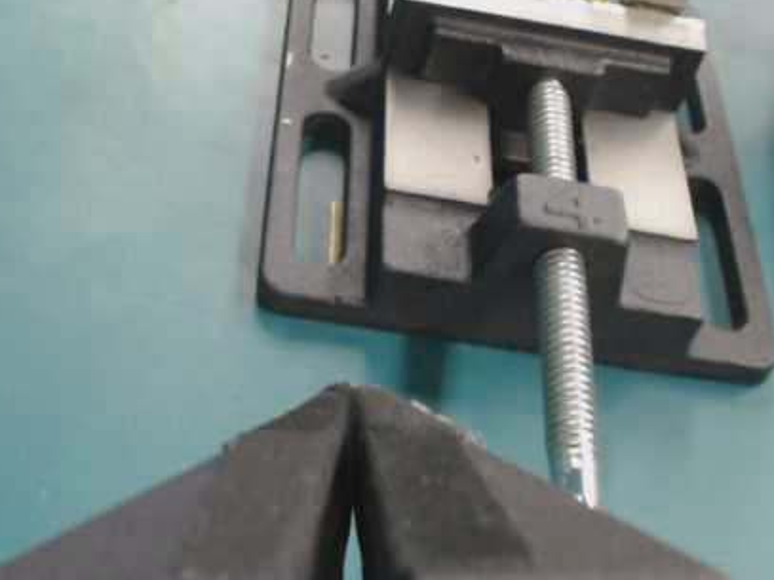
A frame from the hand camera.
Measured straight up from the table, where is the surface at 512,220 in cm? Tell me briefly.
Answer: It's 5.0 cm up.
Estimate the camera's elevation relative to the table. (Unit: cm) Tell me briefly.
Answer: The camera is at 27.6 cm.
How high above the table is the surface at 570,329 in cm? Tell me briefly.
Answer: Its height is 4.6 cm.
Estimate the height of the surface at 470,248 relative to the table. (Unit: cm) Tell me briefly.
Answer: Its height is 2.7 cm.
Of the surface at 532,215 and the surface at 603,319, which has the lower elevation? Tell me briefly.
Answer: The surface at 603,319 is lower.
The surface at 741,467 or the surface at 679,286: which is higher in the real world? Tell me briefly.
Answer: It's the surface at 679,286.
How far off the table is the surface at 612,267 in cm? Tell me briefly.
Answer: Its height is 4.3 cm.
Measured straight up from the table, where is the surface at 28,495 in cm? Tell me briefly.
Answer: It's 0.0 cm up.
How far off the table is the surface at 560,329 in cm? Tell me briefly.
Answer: It's 4.5 cm up.
